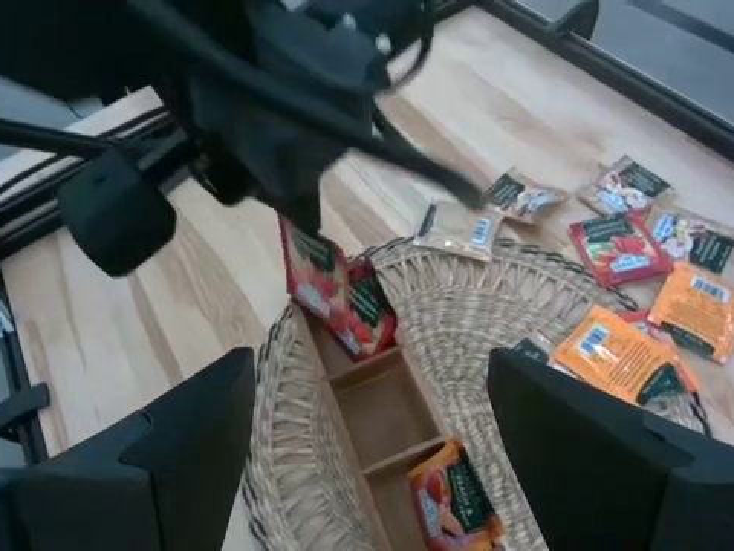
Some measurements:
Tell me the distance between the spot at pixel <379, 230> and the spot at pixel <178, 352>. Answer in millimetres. 242 millimetres
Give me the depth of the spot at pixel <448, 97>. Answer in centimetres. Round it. 63 centimetres
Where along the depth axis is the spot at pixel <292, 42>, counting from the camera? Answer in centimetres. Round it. 17 centimetres
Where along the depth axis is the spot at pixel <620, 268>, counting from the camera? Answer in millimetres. 475 millimetres
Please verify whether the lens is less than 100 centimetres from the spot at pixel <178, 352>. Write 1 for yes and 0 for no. 1
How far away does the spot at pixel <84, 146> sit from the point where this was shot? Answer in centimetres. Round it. 53 centimetres
